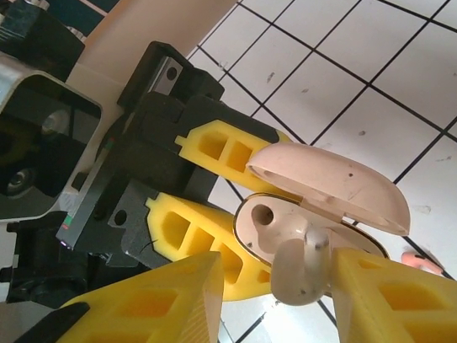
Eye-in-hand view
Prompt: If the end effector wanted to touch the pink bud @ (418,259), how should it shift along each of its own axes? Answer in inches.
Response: 4.9 right / 5.4 down / 5.4 forward

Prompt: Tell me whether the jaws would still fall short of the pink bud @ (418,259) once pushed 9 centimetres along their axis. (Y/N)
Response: Y

